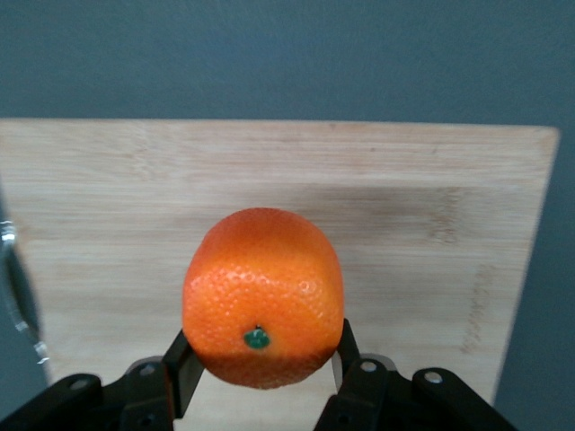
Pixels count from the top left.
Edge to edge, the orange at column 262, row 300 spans 60 mm.
